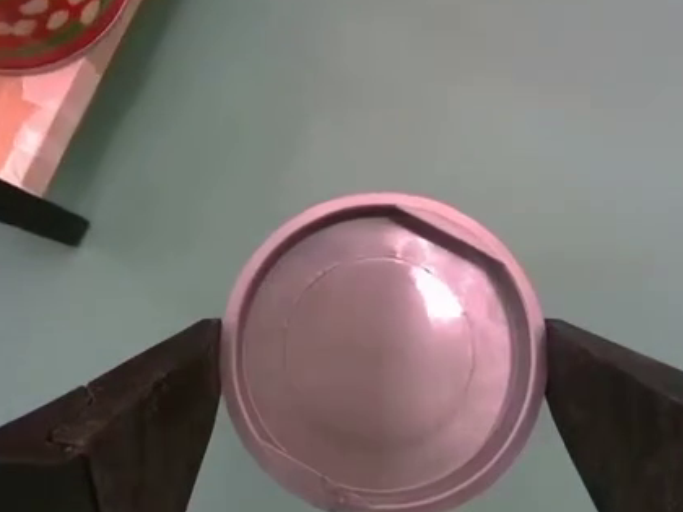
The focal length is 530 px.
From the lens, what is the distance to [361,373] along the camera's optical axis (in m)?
0.093

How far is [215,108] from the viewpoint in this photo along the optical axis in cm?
19.3

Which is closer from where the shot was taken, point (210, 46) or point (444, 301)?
point (444, 301)

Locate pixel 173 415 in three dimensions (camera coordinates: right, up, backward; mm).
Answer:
(-26, -24, -80)

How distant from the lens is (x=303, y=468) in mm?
90

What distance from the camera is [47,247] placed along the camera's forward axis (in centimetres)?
18.1

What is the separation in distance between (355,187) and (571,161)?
0.268 ft

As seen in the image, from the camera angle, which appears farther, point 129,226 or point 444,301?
point 129,226

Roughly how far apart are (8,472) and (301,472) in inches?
2.06

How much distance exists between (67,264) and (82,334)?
0.025 m

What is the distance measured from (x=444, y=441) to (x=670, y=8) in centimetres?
20.9

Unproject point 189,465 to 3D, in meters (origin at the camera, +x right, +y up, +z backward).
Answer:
(-0.025, -0.035, -0.087)

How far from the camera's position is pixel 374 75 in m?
0.198

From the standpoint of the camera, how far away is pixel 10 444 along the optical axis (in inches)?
2.29

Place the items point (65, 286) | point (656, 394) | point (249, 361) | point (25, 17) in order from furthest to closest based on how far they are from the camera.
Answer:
point (65, 286)
point (25, 17)
point (249, 361)
point (656, 394)

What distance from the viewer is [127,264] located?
18.2 cm

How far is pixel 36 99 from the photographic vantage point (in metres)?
0.144
